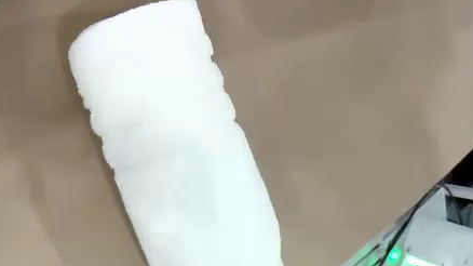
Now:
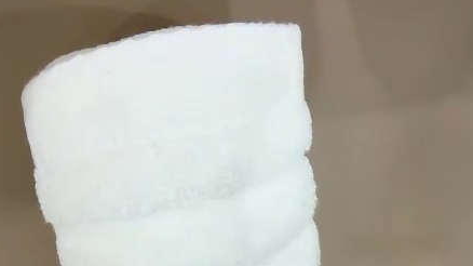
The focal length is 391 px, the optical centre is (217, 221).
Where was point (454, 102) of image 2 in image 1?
[331, 33]
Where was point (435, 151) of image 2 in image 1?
[322, 69]
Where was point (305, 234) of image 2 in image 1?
[207, 88]
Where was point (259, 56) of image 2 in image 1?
[168, 10]
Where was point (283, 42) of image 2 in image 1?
[179, 3]
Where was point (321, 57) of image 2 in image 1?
[219, 18]
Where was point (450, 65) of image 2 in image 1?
[322, 8]
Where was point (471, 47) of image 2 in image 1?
out of view
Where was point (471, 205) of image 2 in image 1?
[368, 108]
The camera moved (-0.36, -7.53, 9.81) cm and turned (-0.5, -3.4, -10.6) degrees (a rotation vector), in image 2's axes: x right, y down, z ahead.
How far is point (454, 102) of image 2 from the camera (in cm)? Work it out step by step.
Same point in image 1: (331, 33)
Lens distortion: too large to triangulate
Depth: about 22.7 cm
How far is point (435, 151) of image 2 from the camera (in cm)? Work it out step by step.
Same point in image 1: (322, 69)
Lens distortion: too large to triangulate
Depth: about 22.9 cm
